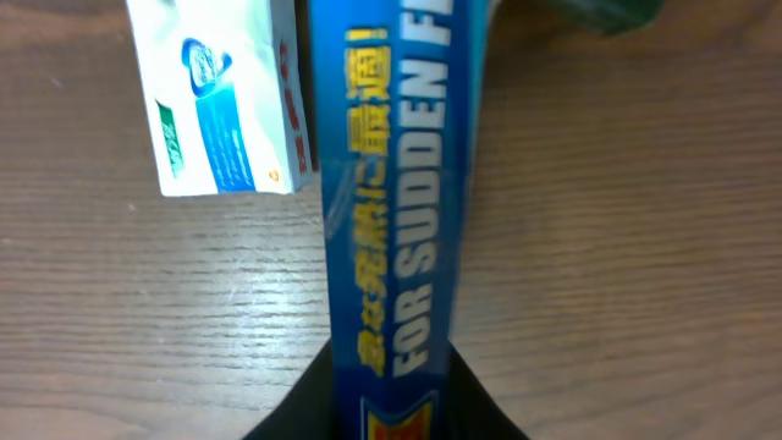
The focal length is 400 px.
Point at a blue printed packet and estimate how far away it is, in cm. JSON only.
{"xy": [215, 47], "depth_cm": 12.3}
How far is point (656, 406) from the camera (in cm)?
18.3
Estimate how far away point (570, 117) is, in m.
0.151
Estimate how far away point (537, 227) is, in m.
0.163
